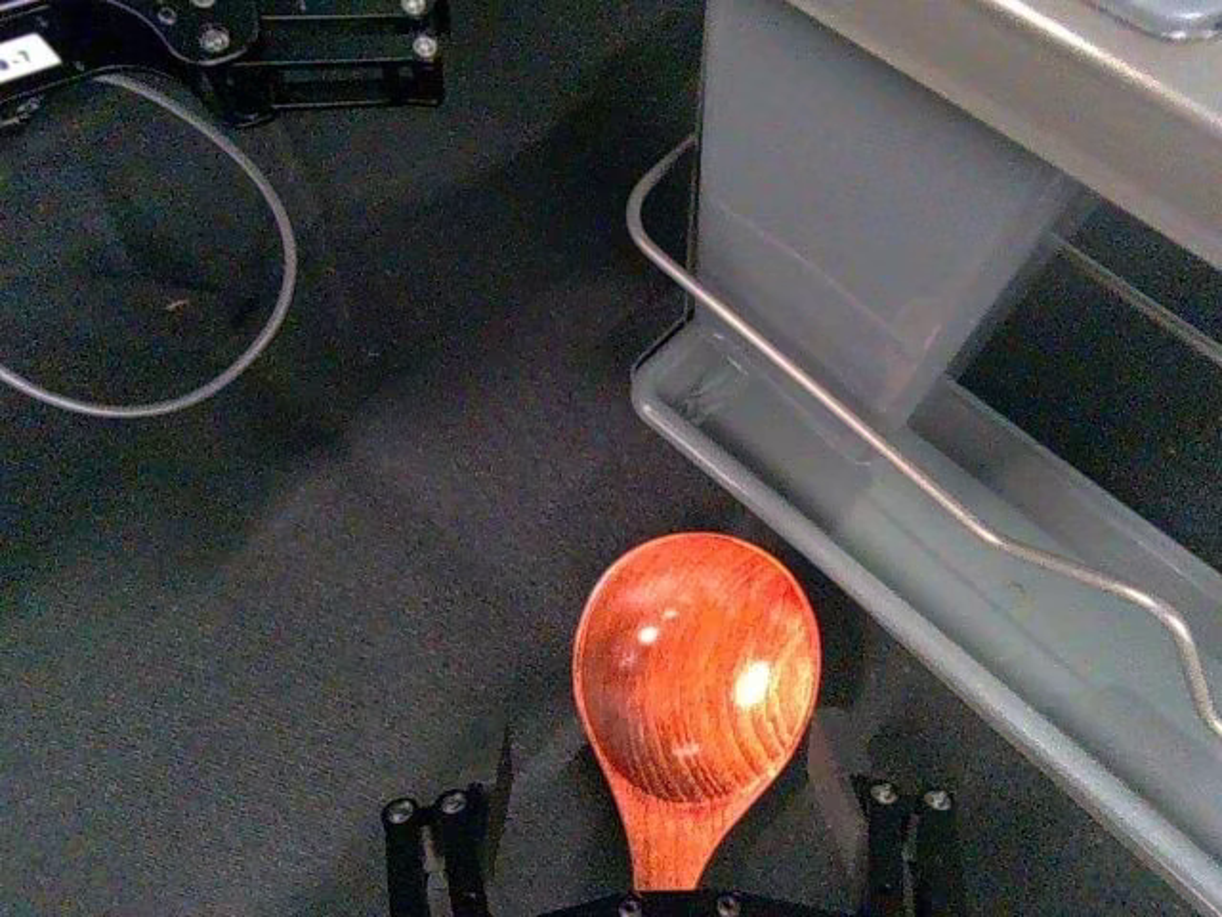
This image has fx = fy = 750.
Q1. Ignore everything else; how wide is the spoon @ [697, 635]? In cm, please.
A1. Around 5.9cm.

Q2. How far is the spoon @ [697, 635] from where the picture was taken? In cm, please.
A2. Around 19.2cm.

